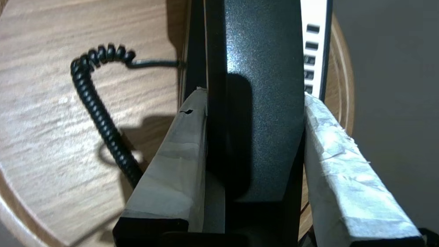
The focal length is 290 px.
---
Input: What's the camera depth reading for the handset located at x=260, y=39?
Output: I'd say 9.2cm.
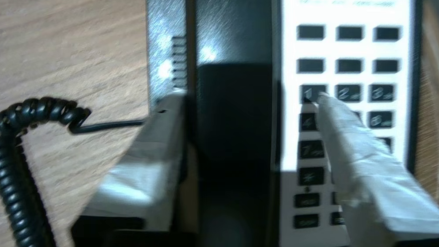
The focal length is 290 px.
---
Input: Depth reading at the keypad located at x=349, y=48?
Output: Roughly 14.6cm.
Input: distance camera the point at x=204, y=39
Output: Close to 9.0cm.
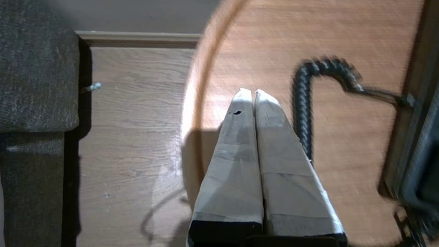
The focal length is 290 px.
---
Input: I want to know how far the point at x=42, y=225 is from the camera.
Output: That's 59.5cm.
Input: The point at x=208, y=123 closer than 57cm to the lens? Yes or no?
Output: yes
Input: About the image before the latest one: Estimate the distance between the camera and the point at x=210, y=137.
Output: About 9.2cm from the camera.
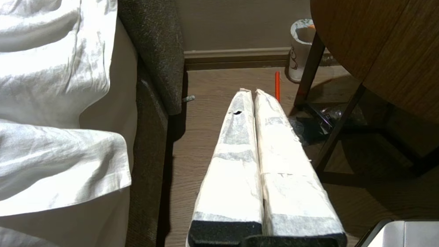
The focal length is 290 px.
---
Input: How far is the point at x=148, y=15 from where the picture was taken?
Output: Roughly 48.9cm.
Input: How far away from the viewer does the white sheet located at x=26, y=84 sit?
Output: Close to 22.6cm.
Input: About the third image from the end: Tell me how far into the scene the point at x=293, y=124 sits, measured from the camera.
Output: Close to 14.9cm.
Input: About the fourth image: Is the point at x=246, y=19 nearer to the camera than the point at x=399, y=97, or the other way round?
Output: The point at x=399, y=97 is in front.
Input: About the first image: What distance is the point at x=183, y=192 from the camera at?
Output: 6.6cm from the camera.
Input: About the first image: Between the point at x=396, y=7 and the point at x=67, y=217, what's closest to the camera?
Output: It looks like the point at x=67, y=217 is nearer.
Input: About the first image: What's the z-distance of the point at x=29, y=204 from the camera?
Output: Depth: 26.4cm.
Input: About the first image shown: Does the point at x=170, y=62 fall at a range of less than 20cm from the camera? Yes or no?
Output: no
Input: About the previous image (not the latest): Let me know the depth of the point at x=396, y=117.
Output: About 24.5cm.
